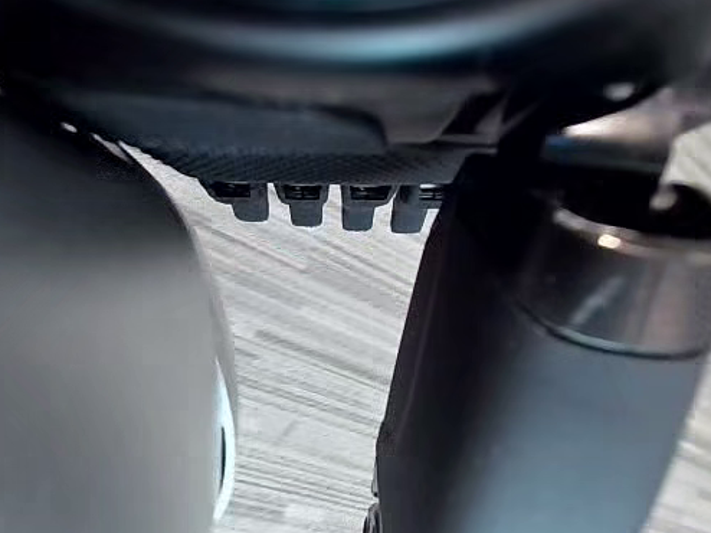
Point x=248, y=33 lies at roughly 4cm from the camera.
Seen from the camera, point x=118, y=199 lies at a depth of 8cm.
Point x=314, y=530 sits 61cm from the camera.
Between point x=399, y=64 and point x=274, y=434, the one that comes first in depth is point x=399, y=64.
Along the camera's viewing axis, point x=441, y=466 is 5cm out.
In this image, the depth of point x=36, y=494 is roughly 5cm.
